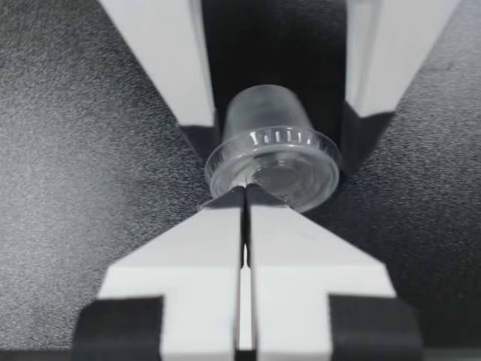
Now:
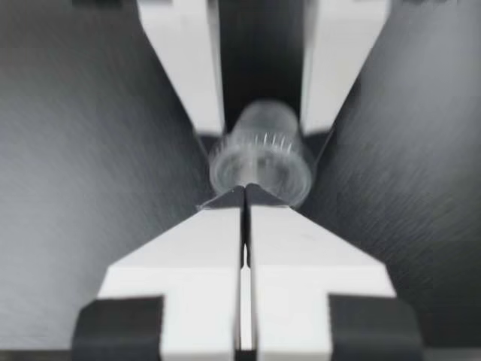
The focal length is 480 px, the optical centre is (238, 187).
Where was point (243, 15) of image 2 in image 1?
out of view
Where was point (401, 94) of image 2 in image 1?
[437, 75]
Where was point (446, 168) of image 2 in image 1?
out of view
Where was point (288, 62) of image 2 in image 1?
[292, 33]
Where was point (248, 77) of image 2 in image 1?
[239, 54]
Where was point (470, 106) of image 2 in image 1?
out of view
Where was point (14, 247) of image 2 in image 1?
out of view
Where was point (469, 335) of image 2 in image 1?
out of view
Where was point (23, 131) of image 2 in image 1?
out of view
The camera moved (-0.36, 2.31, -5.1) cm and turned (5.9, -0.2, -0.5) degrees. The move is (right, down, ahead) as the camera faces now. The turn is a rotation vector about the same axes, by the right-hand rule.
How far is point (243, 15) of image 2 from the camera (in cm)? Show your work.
Same point in image 1: out of view, so can't triangulate
Depth by eye ≈ 25.2 cm
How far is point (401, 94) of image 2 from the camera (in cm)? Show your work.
Same point in image 1: (437, 75)
Lens distortion: small
With the camera's turn undone = (437, 75) rotated by (-5.9, 0.2, 0.5) degrees = (436, 128)
Shift in x = 436 - 401 = 35 px
Pixels from centre = 436 - 238 = 198 px
Depth = (focal length * move right - pixels from centre * move ahead) / shift = (480 * (-0.36) - 198 * (-5.1)) / 35 = (-172.8 - (-1009.8)) / 35 = 837 / 35 = 23.9 cm
